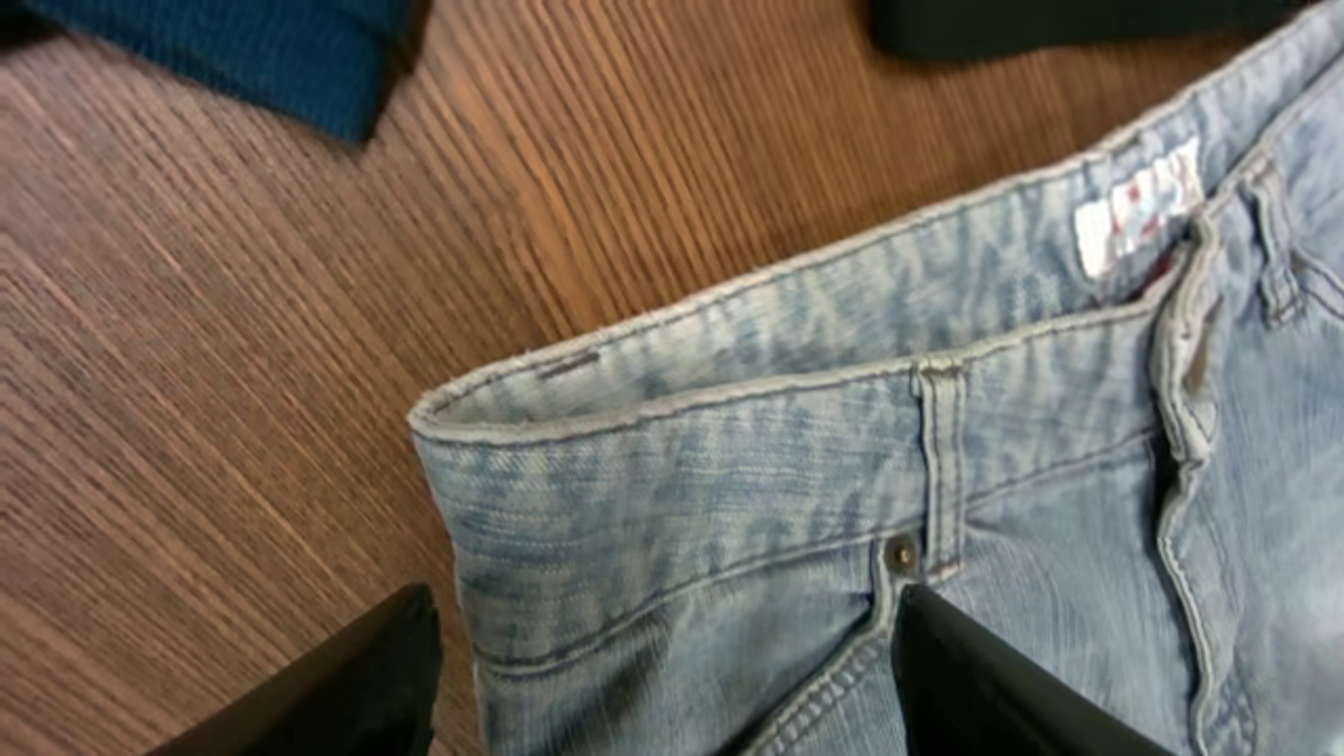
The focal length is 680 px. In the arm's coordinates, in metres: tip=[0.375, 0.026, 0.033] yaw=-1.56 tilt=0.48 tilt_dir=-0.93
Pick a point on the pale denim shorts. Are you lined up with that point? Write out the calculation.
Pale denim shorts: at (981, 412)
Going straight down, the gripper lands at: (601, 538)
Offset right in the image ≈ 0.094 m
Offset up in the image ≈ 0.014 m
Image right, in the arm's axes = (cos(yaw), sin(yaw)) = (cos(-1.56), sin(-1.56)) = (0.011, -1.000)
Image up, in the arm's axes = (-sin(yaw), cos(yaw)) = (1.000, 0.011)
Move = offset right × image right + offset up × image up = 0.094 × (0.011, -1.000) + 0.014 × (1.000, 0.011) = (0.015, -0.094) m
Target = tip + move = (0.375, 0.026) + (0.015, -0.094) = (0.390, -0.068) m
Distance to move = √(0.015² + (-0.094)²) = 0.095 m
Lined up (within 0.02 m)? 0.095 ≥ 0.02, so no
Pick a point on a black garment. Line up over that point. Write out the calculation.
Black garment: at (927, 30)
Going straight down, the gripper lands at: (601, 538)
Offset right in the image ≈ 0.076 m
Offset up in the image ≈ 0.097 m
Image right, in the arm's axes = (cos(yaw), sin(yaw)) = (cos(-1.56), sin(-1.56)) = (0.011, -1.000)
Image up, in the arm's axes = (-sin(yaw), cos(yaw)) = (1.000, 0.011)
Move = offset right × image right + offset up × image up = 0.076 × (0.011, -1.000) + 0.097 × (1.000, 0.011) = (0.098, -0.075) m
Target = tip + move = (0.375, 0.026) + (0.098, -0.075) = (0.473, -0.049) m
Distance to move = √(0.098² + (-0.075)²) = 0.123 m
Already lined up (within 0.02 m)? 0.123 ≥ 0.02, so no
